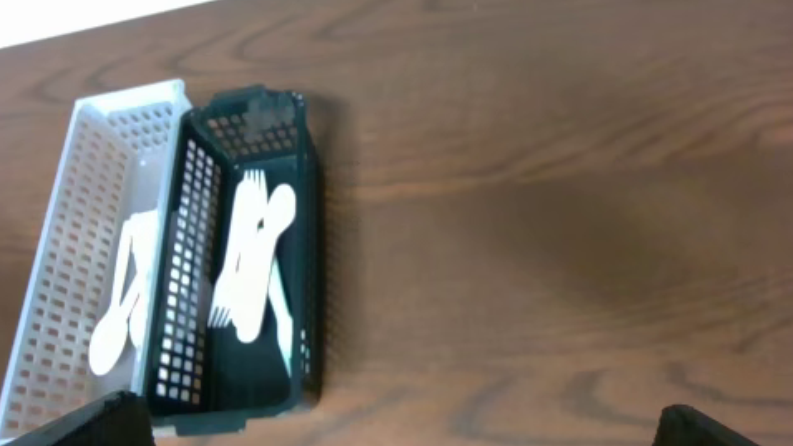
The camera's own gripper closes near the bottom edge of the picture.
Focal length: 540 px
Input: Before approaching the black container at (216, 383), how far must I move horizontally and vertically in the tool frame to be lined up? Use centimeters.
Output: Move the gripper 17 centimeters to the left and 24 centimeters down.
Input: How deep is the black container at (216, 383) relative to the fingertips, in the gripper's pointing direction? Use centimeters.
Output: It's 31 centimeters.
